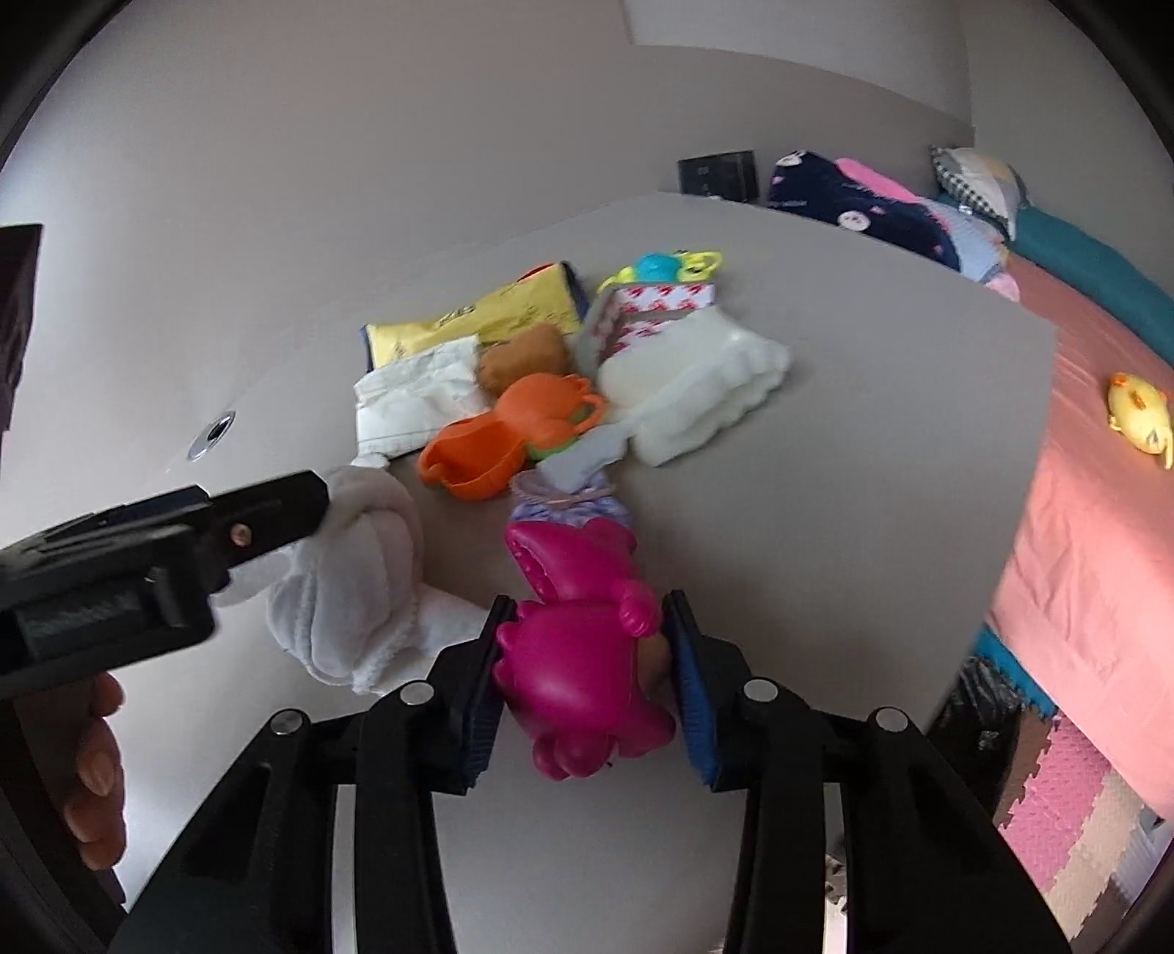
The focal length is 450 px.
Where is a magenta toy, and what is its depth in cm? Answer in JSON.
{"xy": [564, 674], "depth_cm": 8.4}
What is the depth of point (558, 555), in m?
0.107
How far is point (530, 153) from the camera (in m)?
0.376
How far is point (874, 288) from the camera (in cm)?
24.8
